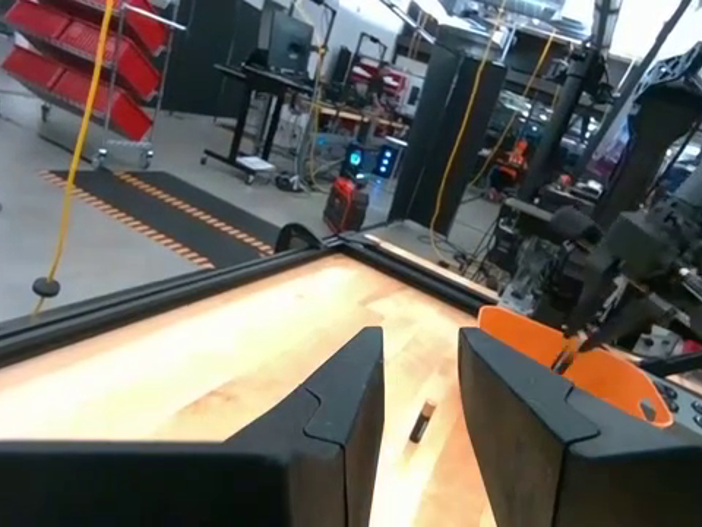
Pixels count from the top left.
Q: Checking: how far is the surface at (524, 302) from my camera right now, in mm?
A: approx. 827 mm
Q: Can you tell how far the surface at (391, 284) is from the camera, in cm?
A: approx. 80.3 cm
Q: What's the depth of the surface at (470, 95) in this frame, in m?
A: approx. 4.196 m
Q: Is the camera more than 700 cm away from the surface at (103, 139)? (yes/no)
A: no
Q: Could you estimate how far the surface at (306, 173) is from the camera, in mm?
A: approx. 4893 mm
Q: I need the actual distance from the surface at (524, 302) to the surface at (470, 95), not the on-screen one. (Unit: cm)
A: approx. 379.4 cm
